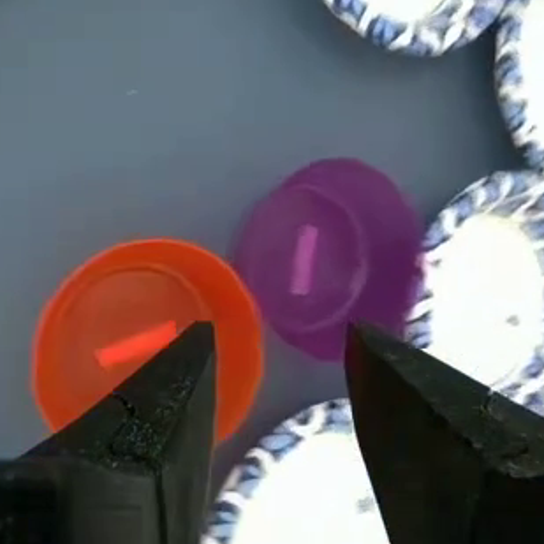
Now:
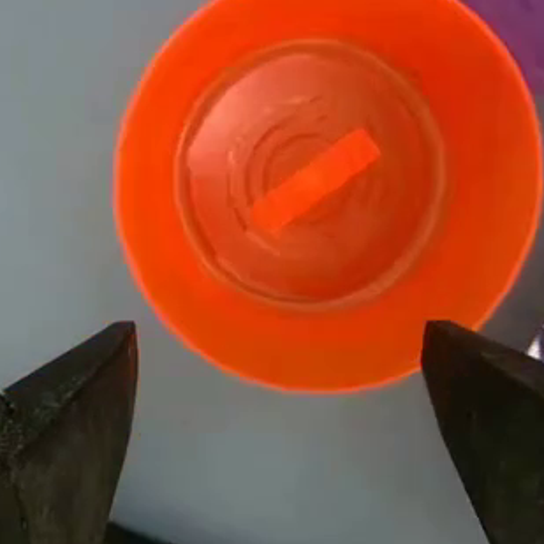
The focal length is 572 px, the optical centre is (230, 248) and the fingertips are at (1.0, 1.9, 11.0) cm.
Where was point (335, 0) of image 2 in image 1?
[176, 256]
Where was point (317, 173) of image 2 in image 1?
[144, 338]
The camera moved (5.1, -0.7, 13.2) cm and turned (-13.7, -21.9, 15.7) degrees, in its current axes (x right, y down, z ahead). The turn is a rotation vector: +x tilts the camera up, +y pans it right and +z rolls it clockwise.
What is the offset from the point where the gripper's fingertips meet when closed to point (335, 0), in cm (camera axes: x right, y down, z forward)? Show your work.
In image 1: (176, 256)
Lens distortion: small
Corrected for the turn = (176, 256) rotated by (13.7, 21.9, -15.7) degrees = (384, 99)
Shift in y = 99 - 0 = 99 px
Pixels from centre = 99 - 248 = -149 px
Depth = (focal length × move down - pixels from centre × move ahead) / shift = (572 × (-0.7) - (-149) × 13.2) / 99 = (-400.4 - (-1966.8)) / 99 = 1566.4 / 99 = 15.8 cm
Right of the camera = (x - centre x) × depth / focal length = (335 - 230) × 15.8 / 572 = 2.9 cm
Down from the camera = (y - centre y) × depth / focal length = (0 - 248) × 15.8 / 572 = -6.9 cm
From the fingertips = (right, down, depth) - fingertips = (2.9, -6.9, 15.8) - (1.0, 1.9, 11.0) = (1.9, -8.8, 4.8) cm
Between the fingers? no
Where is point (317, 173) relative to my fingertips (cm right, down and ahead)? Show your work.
In image 1: (144, 338)
Lens distortion: small
Corrected for the turn = (144, 338) rotated by (13.7, 21.9, -15.7) degrees = (373, 190)
Shift in x = 373 - 317 = 56 px
Pixels from centre = 373 - 230 = 143 px
Depth = (focal length × move right - pixels from centre × move ahead) / shift = (572 × 5.1 - 143 × 13.2) / 56 = (2917.2 - 1887.6) / 56 = 1029.6 / 56 = 18.4 cm
Right of the camera = (x - centre x) × depth / focal length = (317 - 230) × 18.4 / 572 = 2.8 cm
Down from the camera = (y - centre y) × depth / focal length = (173 - 248) × 18.4 / 572 = -2.4 cm
From the fingertips = (right, down, depth) - fingertips = (2.8, -2.4, 18.4) - (1.0, 1.9, 11.0) = (1.8, -4.3, 7.4) cm
Between the fingers? no
